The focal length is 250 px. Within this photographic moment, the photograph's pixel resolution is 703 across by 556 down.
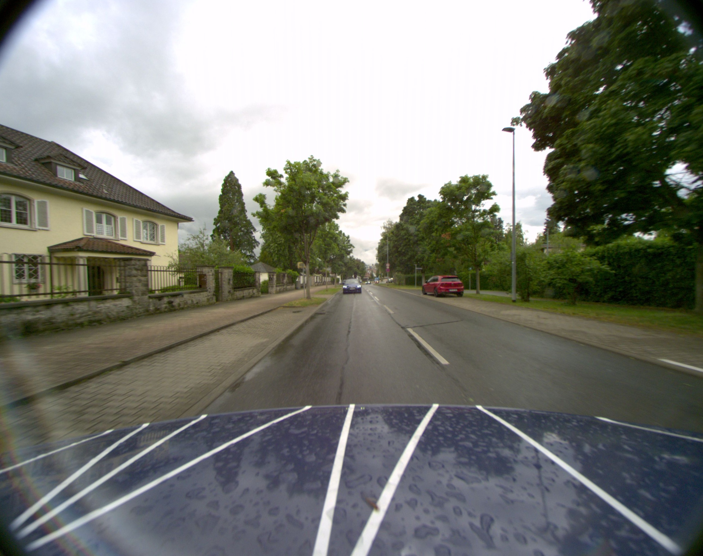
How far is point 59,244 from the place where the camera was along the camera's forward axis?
13.2 m

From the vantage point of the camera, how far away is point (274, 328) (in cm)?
821

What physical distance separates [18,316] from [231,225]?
50.2 metres

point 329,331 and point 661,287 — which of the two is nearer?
point 329,331

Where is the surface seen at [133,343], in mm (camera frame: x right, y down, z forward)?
(-5039, 1436, 5668)

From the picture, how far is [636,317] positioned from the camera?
8253mm

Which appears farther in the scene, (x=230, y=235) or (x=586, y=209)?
(x=230, y=235)

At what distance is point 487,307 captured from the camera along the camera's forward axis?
37.1 ft

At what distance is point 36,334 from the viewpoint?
5.70 meters

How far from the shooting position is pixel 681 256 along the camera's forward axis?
974 cm

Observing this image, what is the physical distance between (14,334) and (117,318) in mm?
2309

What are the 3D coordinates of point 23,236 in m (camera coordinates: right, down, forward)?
(-15.98, -2.16, 11.97)

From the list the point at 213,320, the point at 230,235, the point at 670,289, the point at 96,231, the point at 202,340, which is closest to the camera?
the point at 202,340

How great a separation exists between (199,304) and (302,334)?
7099mm

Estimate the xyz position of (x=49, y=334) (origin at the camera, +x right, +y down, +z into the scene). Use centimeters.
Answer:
(-731, 129, 594)

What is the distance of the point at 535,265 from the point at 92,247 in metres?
24.3

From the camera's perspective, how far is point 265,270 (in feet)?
137

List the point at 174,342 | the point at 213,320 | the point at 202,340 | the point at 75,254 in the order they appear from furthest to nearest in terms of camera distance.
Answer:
the point at 75,254
the point at 213,320
the point at 202,340
the point at 174,342

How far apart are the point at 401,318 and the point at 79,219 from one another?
18626 millimetres

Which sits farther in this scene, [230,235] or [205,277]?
[230,235]

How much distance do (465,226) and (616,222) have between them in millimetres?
9959

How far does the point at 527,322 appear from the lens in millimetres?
7944

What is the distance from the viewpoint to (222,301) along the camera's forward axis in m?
14.2
